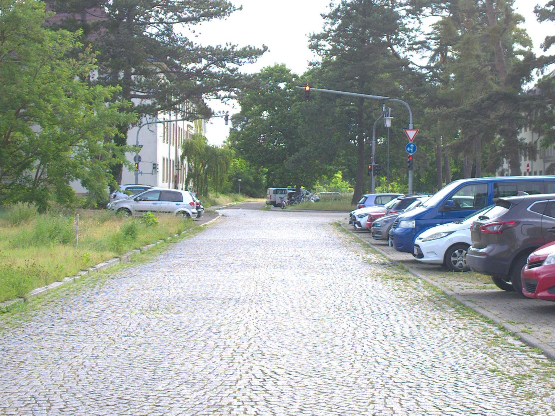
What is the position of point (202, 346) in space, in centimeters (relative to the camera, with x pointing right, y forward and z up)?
(-74, 1180, -136)

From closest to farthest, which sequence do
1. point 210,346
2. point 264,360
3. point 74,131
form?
point 264,360
point 210,346
point 74,131

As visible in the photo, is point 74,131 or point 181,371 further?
point 74,131

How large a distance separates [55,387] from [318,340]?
147 inches

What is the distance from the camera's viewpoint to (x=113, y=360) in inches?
429

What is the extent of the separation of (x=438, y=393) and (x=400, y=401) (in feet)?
2.03

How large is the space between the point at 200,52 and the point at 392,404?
66150 mm

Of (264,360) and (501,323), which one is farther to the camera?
(501,323)

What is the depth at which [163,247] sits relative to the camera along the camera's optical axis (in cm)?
3203

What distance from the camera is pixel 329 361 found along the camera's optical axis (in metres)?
10.9

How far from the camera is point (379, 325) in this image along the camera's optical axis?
14.0 metres

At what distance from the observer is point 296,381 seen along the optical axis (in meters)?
9.61

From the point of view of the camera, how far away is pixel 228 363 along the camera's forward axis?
10635 millimetres

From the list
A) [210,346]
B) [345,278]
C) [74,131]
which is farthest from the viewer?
[74,131]

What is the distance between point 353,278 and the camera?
22051mm

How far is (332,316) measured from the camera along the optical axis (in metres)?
14.9

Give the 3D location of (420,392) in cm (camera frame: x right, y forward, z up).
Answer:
(112, 927, -143)

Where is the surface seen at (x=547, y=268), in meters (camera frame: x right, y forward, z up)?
(3.59, 15.81, -0.80)

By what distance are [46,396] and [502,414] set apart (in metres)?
3.40

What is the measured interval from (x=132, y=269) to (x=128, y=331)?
1132 cm

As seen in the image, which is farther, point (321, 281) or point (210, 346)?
point (321, 281)

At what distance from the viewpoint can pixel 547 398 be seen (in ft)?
31.1

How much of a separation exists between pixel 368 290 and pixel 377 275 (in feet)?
14.5
